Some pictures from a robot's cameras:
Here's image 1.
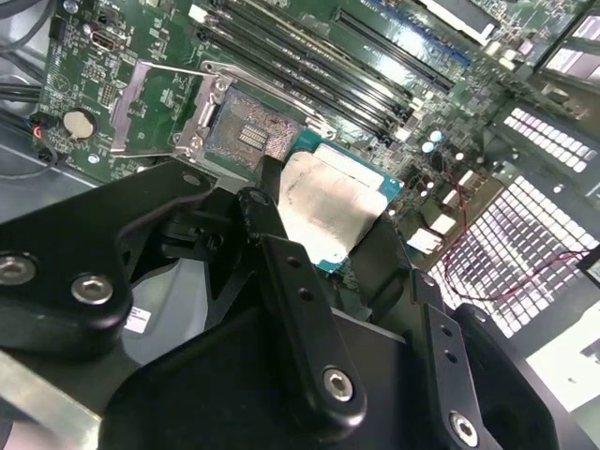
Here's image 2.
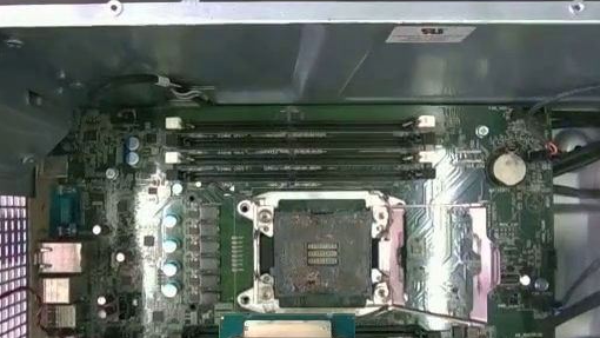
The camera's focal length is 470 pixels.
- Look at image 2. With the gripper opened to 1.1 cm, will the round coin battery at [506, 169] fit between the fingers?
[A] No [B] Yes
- [A] No
